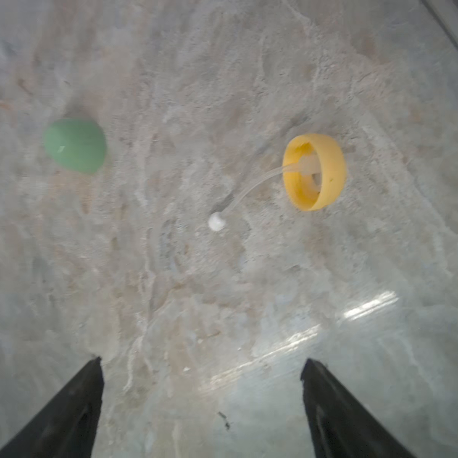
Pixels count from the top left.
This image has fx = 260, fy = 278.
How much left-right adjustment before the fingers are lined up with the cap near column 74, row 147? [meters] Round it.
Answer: 0.15 m left
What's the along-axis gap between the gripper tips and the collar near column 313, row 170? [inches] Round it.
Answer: 7 in
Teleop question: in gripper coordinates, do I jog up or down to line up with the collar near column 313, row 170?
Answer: up
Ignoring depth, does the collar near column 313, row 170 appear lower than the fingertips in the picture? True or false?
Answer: false
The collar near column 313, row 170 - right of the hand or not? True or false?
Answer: true
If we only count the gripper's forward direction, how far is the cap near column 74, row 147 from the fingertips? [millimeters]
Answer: 234 mm
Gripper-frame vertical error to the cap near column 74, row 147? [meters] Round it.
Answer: 0.04 m up
